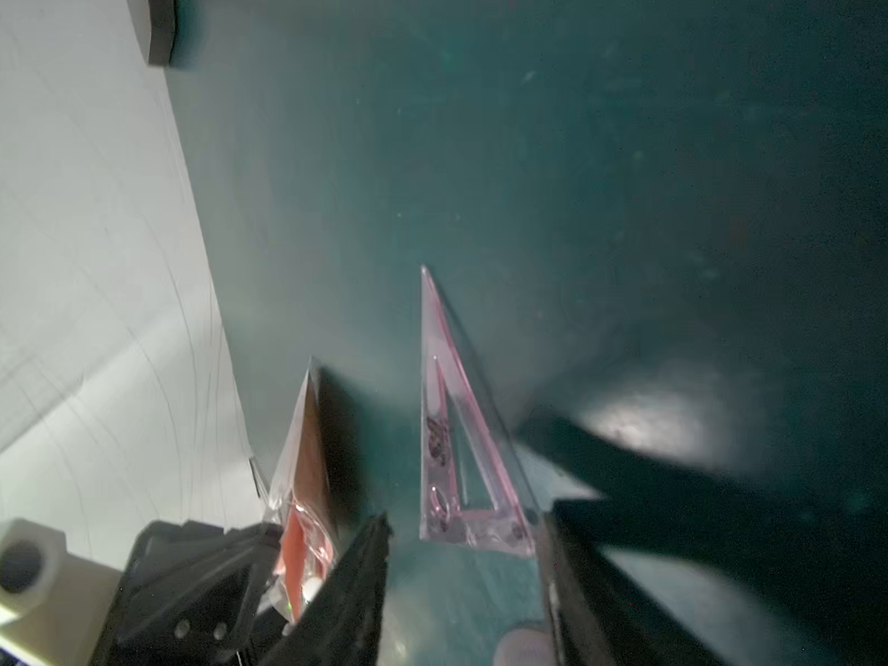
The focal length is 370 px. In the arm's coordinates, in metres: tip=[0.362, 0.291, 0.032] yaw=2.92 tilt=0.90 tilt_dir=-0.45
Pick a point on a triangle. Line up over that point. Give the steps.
Triangle: pixel (495, 528)
Spot straight below the gripper: (502, 506)
Offset right in the image ≈ -0.002 m
Offset up in the image ≈ -0.009 m
Image right, in the arm's axes = (cos(yaw), sin(yaw)) = (cos(2.92), sin(2.92)) = (-0.976, 0.220)
Image up, in the arm's axes = (-sin(yaw), cos(yaw)) = (-0.220, -0.976)
Move = offset right · image right + offset up · image up = -0.002 · (-0.976, 0.220) + (-0.009) · (-0.220, -0.976) = (0.004, 0.008) m
Target = tip + move = (0.362, 0.291) + (0.004, 0.008) = (0.366, 0.299) m
Length of the move = √(0.004² + 0.008²) = 0.009 m
Lined up already (within 0.02 m)? 0.009 < 0.02, so yes
